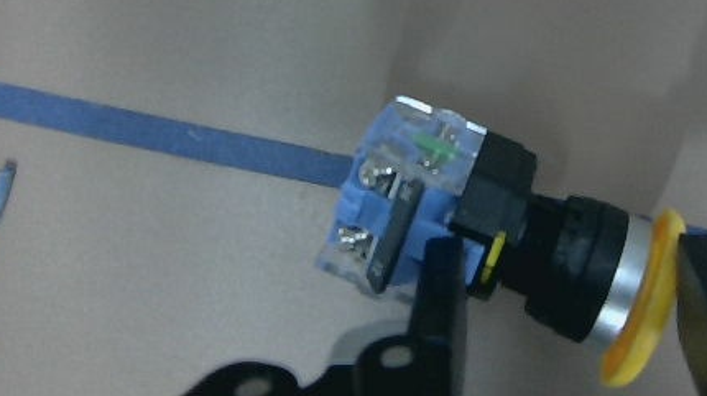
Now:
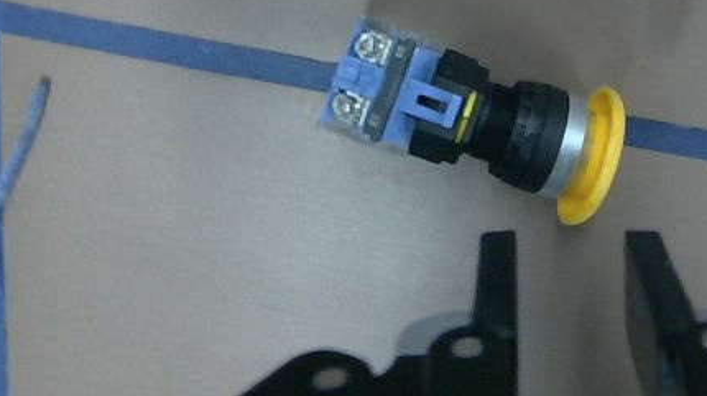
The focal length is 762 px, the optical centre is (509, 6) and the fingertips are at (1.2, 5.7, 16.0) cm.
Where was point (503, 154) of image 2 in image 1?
[540, 285]
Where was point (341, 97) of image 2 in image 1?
[344, 228]
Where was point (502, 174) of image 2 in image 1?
[540, 315]
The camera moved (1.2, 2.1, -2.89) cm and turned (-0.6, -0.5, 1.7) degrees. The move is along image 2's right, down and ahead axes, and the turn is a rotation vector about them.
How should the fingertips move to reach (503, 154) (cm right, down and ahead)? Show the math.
Match in image 1: (540, 285)
Lens distortion: small
Corrected for the turn = (540, 285) rotated by (0.6, 0.5, -1.7) degrees = (555, 275)
Parallax in y = 275 - 154 = 121 px
Pixels from centre = 275 - 6 = 269 px
Depth = (focal length * move down - pixels from centre * move ahead) / parallax = (762 * 2.1 - 269 * (-2.89)) / 121 = (1600.2 - (-777.41)) / 121 = 2377.61 / 121 = 19.6 cm
Right of the camera = (x - centre x) * depth / focal length = (503 - 509) * 19.6 / 762 = -0.2 cm
Down from the camera = (y - centre y) * depth / focal length = (154 - 6) * 19.6 / 762 = 3.8 cm
Offset = (right, down, depth) - fingertips = (-0.2, 3.8, 19.6) - (1.2, 5.7, 16.0) = (-1.4, -1.9, 3.6) cm
Would closing now pinch that exact spot? no
